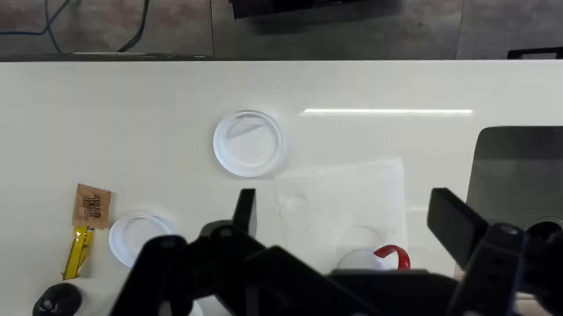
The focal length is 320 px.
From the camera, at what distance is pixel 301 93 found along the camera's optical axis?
426mm

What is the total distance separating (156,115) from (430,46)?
1101mm

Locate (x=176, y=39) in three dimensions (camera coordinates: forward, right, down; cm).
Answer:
(121.0, -40.2, -45.2)

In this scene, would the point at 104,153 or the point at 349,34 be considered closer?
the point at 104,153

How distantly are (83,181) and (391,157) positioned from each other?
0.441 meters

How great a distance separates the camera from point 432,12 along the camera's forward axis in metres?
1.163

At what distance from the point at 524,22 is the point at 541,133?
3.318 feet

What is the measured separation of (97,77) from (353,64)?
337 mm

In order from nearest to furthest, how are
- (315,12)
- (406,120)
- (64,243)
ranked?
(406,120)
(64,243)
(315,12)

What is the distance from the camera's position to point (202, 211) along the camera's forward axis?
477mm

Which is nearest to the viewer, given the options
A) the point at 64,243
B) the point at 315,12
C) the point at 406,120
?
the point at 406,120

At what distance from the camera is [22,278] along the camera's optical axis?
0.520 m

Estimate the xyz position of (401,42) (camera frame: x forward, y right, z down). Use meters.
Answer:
(1.192, 0.436, -0.435)

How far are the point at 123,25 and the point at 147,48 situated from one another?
0.367ft

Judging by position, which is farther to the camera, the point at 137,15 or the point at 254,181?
the point at 137,15

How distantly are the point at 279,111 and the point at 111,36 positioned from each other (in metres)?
1.090

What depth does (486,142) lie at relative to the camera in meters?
0.438

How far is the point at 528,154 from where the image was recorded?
442 mm

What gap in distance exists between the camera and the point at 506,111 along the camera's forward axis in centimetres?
42.4

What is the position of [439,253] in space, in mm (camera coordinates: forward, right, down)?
(485, 233, 140)

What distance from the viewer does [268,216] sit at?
1.561ft

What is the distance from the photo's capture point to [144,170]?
461mm

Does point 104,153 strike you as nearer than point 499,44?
Yes
